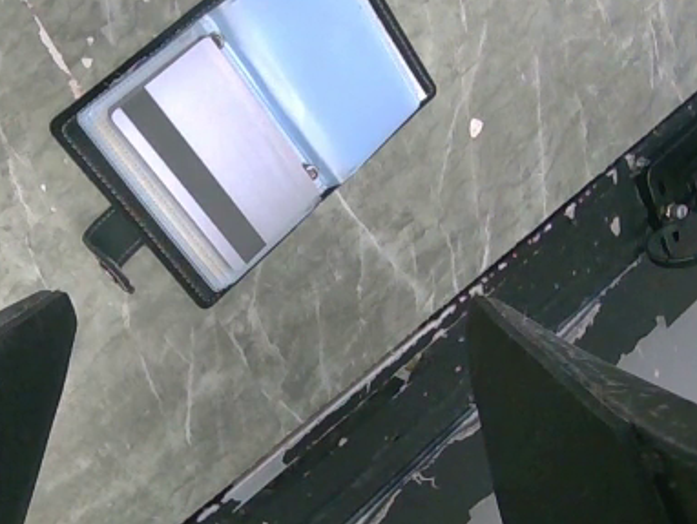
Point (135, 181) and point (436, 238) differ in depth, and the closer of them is point (135, 181).
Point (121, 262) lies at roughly 29.1 cm from the camera.
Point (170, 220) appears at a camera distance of 29.1 cm.
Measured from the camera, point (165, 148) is 28.3 cm away.
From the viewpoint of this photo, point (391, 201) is 36.1 cm away.
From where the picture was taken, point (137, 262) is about 29.6 cm away.
